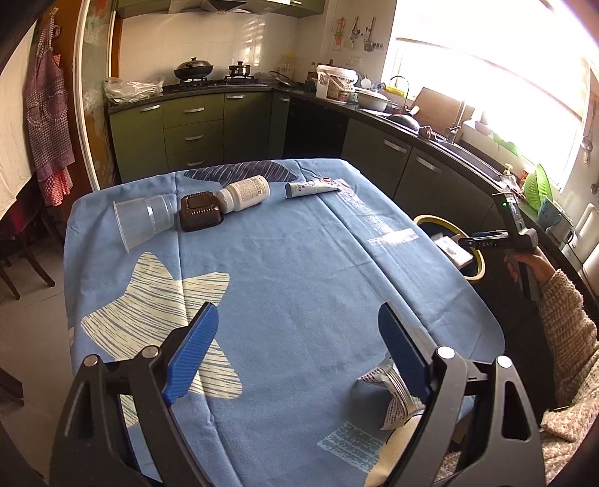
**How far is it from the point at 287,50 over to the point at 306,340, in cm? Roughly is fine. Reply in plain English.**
257 centimetres

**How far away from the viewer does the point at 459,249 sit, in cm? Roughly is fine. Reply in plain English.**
Looks like 48 centimetres.

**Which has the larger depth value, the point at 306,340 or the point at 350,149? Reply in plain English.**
The point at 350,149, it's more distant.

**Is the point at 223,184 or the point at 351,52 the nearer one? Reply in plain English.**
It's the point at 223,184.

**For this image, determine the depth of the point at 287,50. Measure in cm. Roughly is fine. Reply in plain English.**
The point at 287,50 sits about 172 centimetres away.

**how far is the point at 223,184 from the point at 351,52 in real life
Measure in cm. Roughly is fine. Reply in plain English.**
Estimated: 183 centimetres.

